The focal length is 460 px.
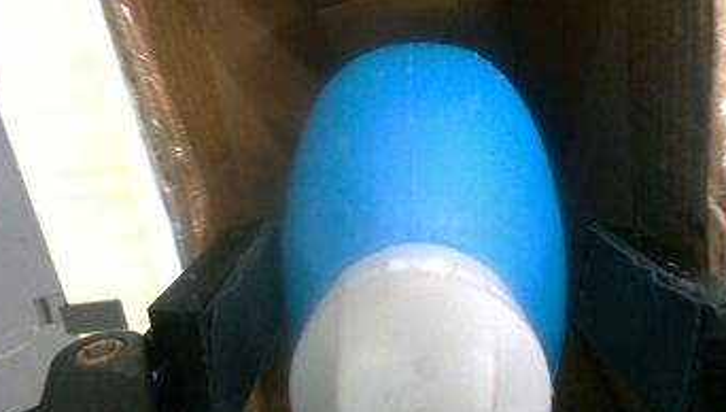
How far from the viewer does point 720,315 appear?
0.060 m

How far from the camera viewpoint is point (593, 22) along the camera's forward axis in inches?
4.65

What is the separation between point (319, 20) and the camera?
22.6cm

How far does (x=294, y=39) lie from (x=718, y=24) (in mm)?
139

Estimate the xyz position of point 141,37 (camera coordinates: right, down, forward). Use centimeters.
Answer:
(-3.8, -2.9, 8.3)

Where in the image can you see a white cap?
[421,370]

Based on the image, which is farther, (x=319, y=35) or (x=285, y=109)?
(x=319, y=35)

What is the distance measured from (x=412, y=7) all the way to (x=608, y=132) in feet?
0.460

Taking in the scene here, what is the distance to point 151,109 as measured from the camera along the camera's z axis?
0.279ft

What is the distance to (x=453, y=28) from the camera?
0.735ft

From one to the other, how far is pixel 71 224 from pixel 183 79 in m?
0.261

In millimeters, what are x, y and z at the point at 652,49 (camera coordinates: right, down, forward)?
(57, -30, 88)

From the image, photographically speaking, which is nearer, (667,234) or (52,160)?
(667,234)

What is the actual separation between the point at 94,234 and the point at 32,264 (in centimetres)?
98.4

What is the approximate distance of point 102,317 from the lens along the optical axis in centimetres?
31.5

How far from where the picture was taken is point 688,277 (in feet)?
0.221

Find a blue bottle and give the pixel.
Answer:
(423, 185)

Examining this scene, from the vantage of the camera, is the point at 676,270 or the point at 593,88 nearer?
the point at 676,270

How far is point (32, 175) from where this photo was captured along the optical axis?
300mm
